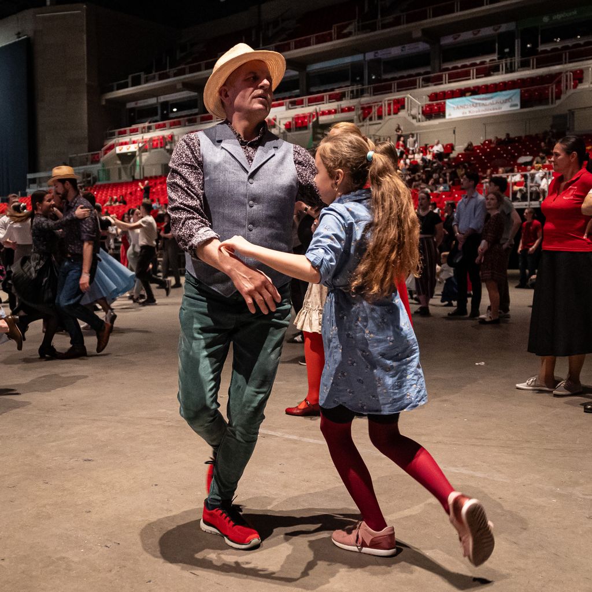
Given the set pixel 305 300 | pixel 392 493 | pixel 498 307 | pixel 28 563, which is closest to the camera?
pixel 28 563

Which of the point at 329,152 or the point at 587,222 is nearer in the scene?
the point at 329,152

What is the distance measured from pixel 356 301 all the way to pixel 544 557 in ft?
3.42

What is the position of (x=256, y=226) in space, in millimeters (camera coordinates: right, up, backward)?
(-135, 235, -2295)

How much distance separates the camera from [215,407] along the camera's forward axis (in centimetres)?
235

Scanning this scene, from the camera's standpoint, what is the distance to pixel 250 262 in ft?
7.42

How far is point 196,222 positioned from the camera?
7.11 ft

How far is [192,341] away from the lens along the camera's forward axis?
7.63ft

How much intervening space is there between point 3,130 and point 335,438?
35809 millimetres

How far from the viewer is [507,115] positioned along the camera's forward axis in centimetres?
1984

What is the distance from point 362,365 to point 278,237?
0.54 meters

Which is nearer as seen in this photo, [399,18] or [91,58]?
[399,18]

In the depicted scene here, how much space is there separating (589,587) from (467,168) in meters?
16.5

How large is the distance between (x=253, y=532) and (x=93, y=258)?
14.1 feet

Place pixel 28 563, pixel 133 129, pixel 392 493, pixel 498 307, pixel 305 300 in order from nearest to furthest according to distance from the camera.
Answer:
pixel 28 563 → pixel 392 493 → pixel 305 300 → pixel 498 307 → pixel 133 129

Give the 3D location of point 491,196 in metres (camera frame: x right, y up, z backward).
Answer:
(2.19, 1.11, -7.55)

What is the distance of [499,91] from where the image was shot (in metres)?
20.0

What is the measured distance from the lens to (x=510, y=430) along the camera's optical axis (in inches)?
145

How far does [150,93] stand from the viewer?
107 ft

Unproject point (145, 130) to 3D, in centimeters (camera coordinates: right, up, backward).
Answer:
(-683, 749, -3059)

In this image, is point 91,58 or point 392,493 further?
point 91,58

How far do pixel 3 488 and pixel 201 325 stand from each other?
1289 millimetres

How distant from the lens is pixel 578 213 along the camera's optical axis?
13.8 ft
